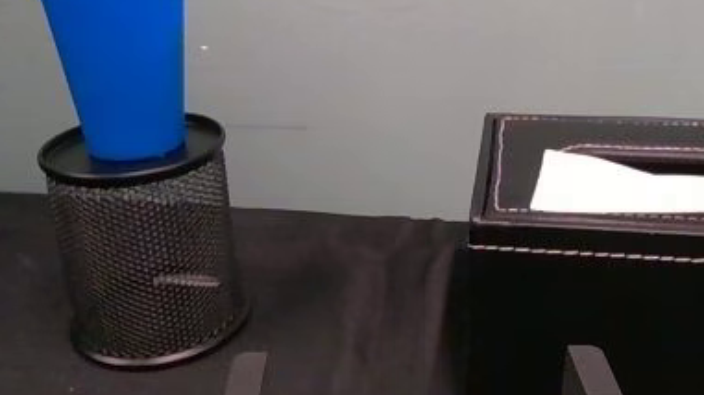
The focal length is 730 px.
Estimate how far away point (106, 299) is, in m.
0.314
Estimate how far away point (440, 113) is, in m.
0.764
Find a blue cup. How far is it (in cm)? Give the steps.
Position in the image: (117, 13)
Edge pixels: (61, 60), (183, 60)
Span in pixels = 183 - 61 = 122 px
Physical span ~ 5.0 cm
Distance = focal length * physical span / span in pixels = 730 * 5.0 / 122 = 29.9 cm
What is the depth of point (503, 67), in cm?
73.4
